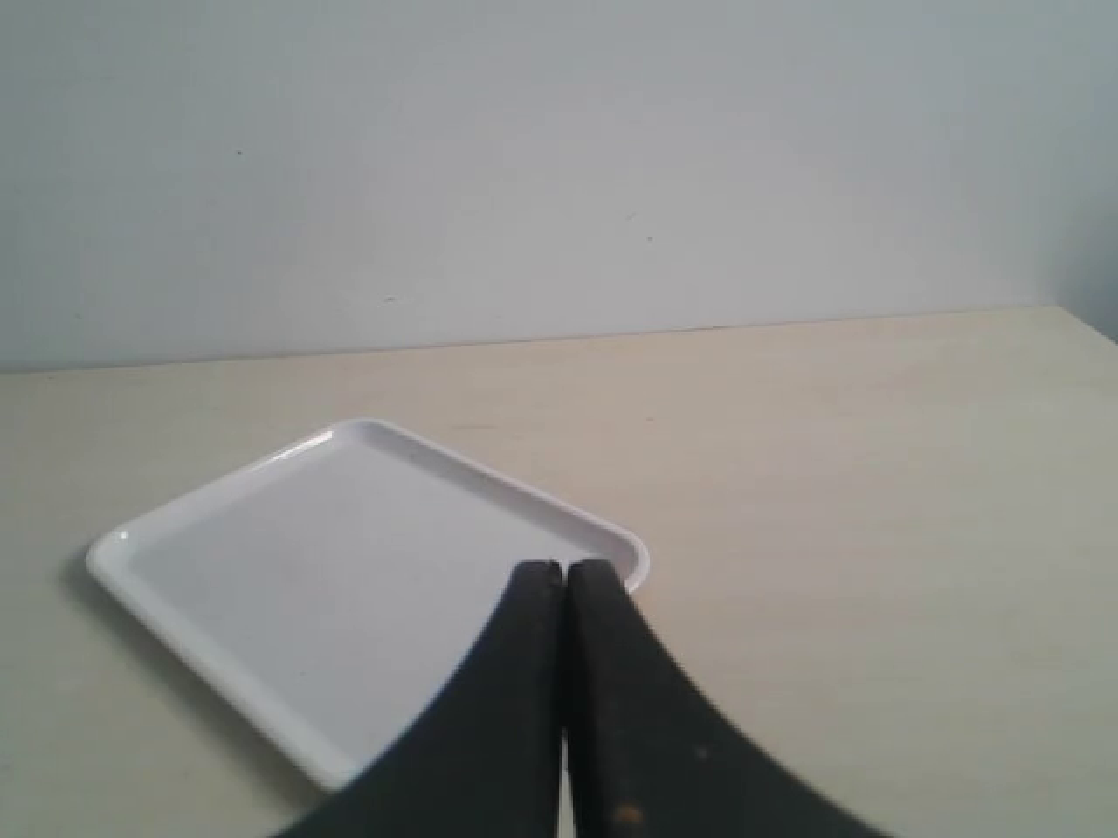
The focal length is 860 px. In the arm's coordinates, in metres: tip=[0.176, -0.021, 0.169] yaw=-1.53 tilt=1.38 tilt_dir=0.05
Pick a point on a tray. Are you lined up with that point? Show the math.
Tray: pixel (299, 578)
Where the gripper would land if lowered vertically: below the image
Error right in the image ≈ -0.147 m
Error up in the image ≈ 0.250 m
Image right, in the arm's axes = (cos(yaw), sin(yaw)) = (cos(-1.53), sin(-1.53)) = (0.041, -0.999)
Image up, in the arm's axes = (-sin(yaw), cos(yaw)) = (0.999, 0.041)
Move = error right * image right + error up * image up = -0.147 * (0.041, -0.999) + 0.250 * (0.999, 0.041) = (0.244, 0.157) m
Target = tip + move = (0.176, -0.021) + (0.244, 0.157) = (0.420, 0.136) m
Length of the move = sqrt(0.244^2 + 0.157^2) = 0.290 m
Lined up (within 0.02 m)? 0.290 >= 0.02, so no
